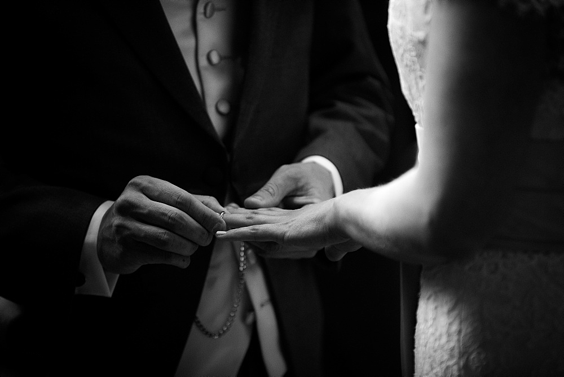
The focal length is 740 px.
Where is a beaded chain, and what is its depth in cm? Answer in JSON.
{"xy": [234, 303], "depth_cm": 96.7}
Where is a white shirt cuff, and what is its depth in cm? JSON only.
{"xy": [92, 261], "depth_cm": 87.8}
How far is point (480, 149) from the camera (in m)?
0.595
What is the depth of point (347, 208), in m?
0.686
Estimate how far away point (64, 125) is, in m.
0.880
